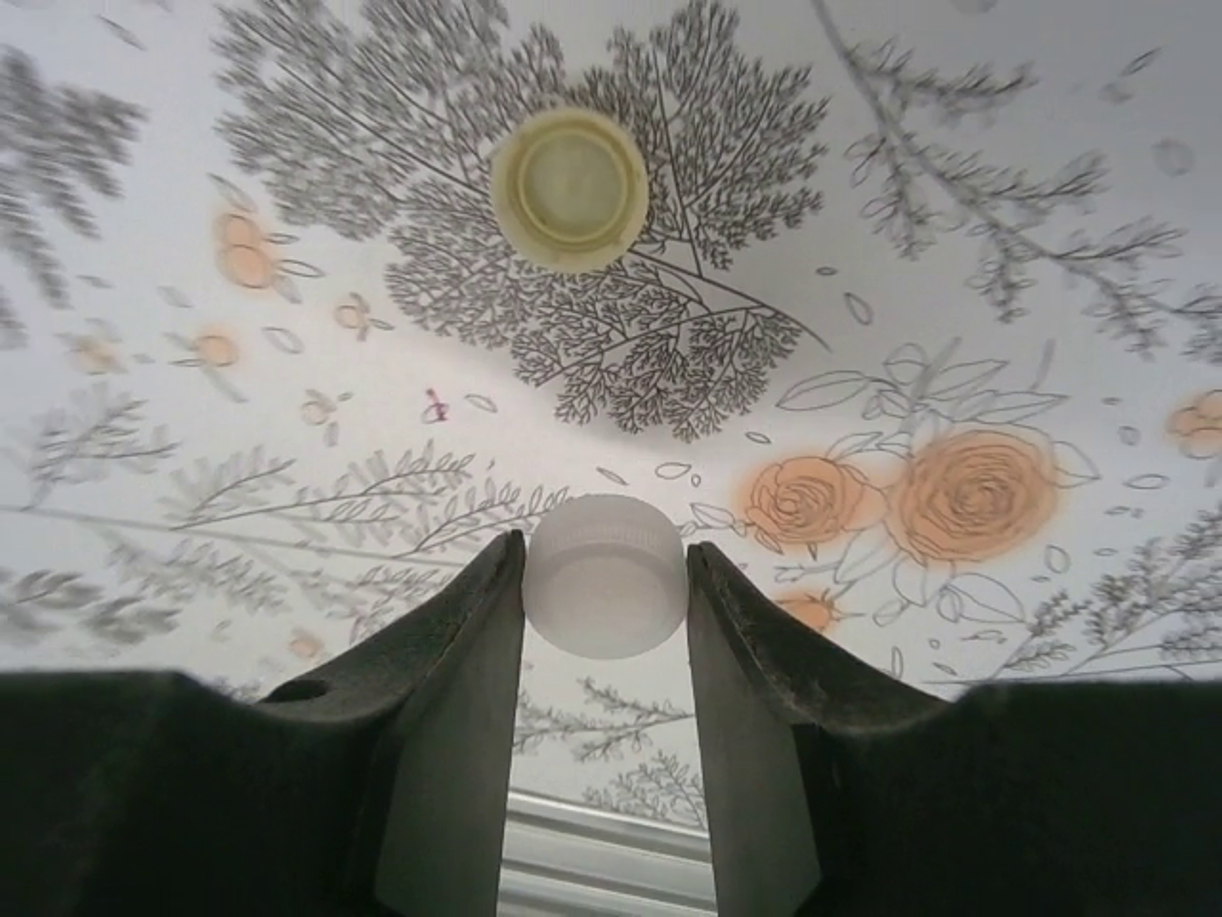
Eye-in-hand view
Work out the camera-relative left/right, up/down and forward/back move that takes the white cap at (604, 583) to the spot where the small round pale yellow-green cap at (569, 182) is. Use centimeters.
Left by 1 cm, up by 8 cm, forward by 2 cm.
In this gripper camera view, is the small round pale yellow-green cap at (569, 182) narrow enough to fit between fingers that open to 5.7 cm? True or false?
True.
